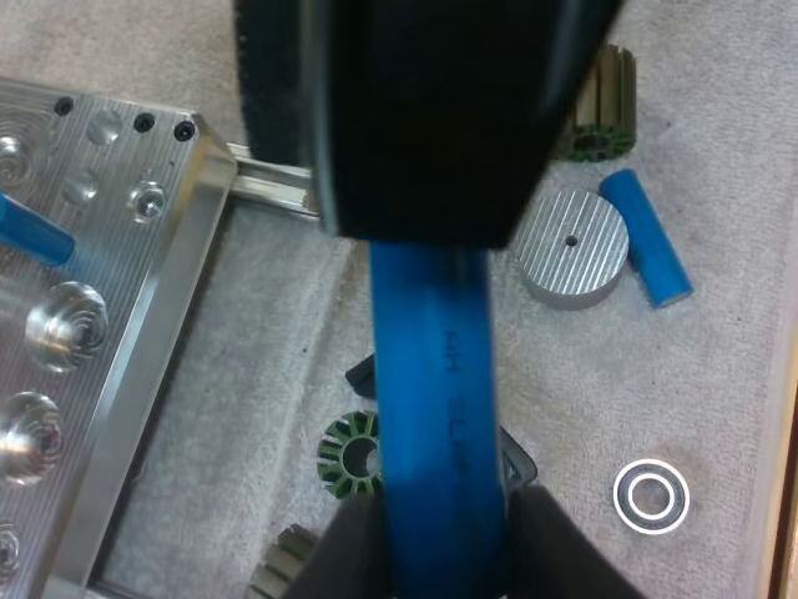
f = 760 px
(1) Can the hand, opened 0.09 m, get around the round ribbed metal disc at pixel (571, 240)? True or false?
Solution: True
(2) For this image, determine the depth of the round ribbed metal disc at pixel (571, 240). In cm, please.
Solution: 32.9 cm
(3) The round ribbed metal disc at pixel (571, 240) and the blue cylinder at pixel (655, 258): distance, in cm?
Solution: 3.8 cm
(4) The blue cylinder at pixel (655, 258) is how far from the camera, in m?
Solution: 0.332 m
